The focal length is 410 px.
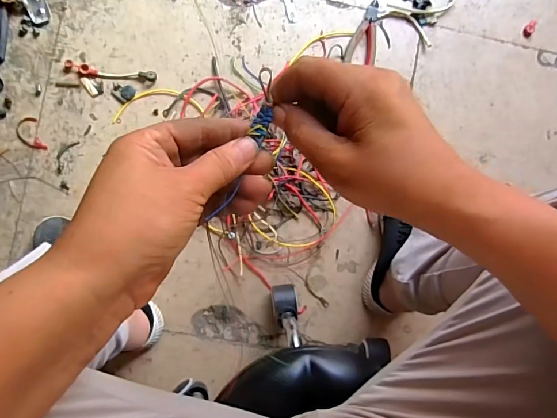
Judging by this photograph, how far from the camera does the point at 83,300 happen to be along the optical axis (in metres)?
0.180

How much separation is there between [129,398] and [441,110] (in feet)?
2.131

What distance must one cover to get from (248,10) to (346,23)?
0.170 meters

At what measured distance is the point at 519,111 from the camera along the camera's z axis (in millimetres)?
731

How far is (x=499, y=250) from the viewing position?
21.8cm

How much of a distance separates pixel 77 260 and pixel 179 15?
0.594 metres

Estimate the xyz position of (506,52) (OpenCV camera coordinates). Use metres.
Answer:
(0.402, -0.279, 0.723)

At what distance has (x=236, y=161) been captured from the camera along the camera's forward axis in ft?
0.784

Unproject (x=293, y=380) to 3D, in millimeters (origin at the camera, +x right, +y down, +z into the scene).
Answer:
(18, 205, 493)

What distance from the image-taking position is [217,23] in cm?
66.9

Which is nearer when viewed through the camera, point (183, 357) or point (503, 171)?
point (183, 357)

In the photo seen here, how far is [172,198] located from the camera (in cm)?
19.6

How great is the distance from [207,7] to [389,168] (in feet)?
1.893

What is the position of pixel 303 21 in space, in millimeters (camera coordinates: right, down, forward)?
(42, -320, 684)

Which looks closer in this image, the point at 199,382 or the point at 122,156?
the point at 122,156

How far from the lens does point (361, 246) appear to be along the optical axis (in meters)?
0.692

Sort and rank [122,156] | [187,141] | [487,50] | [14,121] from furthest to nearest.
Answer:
[487,50]
[14,121]
[187,141]
[122,156]

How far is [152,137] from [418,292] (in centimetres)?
44.3

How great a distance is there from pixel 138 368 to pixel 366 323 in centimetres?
38.1

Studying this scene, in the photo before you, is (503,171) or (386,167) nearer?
(386,167)

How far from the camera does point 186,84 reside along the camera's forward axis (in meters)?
0.660

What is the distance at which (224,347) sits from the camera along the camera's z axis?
0.676 m

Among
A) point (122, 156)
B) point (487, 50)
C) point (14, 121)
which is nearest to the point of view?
point (122, 156)
